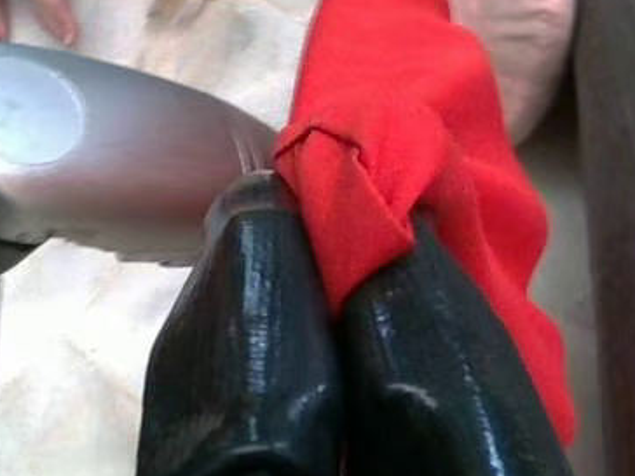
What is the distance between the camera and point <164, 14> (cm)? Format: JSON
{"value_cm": 109.3}
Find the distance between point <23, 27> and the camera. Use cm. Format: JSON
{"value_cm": 115.8}
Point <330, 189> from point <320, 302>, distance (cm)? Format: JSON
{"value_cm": 1.2}
